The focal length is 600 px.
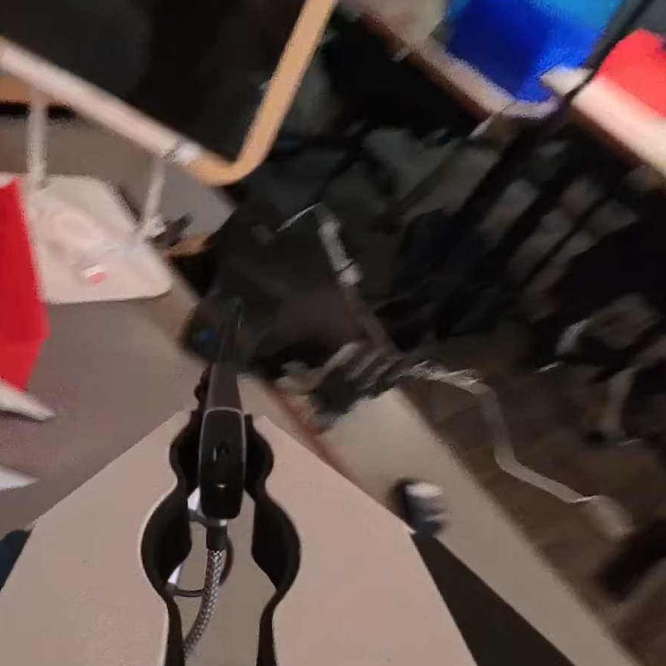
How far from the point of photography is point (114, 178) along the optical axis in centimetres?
85.7

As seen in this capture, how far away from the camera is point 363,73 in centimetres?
264.8

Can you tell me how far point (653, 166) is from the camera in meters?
1.594

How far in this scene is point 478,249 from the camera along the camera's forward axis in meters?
2.367

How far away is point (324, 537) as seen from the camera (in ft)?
0.298

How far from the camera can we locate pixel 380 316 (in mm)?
2236

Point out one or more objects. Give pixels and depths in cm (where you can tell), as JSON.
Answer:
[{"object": "braided cable", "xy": [206, 599]}, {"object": "hub", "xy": [220, 455], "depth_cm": 11.0}]

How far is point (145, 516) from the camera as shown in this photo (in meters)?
0.091
